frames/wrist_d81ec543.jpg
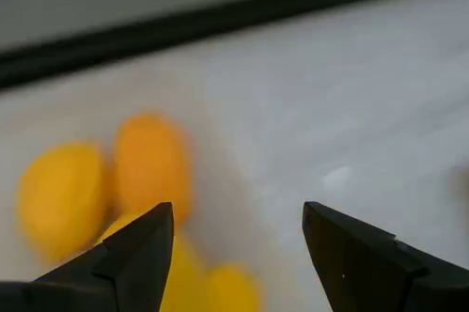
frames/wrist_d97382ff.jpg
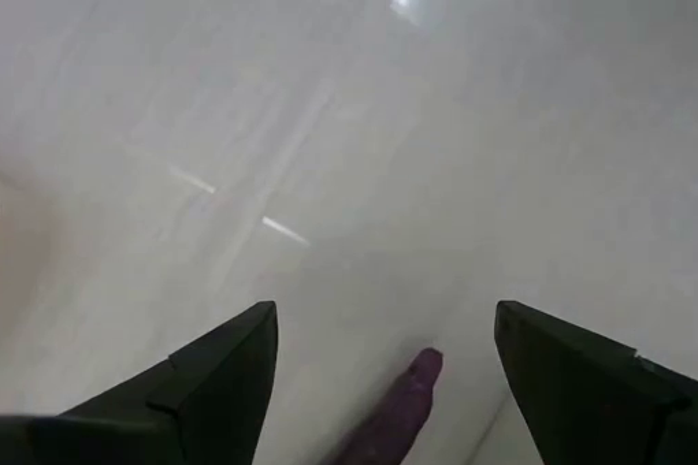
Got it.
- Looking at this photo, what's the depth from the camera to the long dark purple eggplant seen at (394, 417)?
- 235 millimetres
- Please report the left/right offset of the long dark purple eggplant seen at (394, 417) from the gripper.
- right 16 millimetres
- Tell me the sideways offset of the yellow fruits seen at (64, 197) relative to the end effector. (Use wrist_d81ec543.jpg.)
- left 85 millimetres
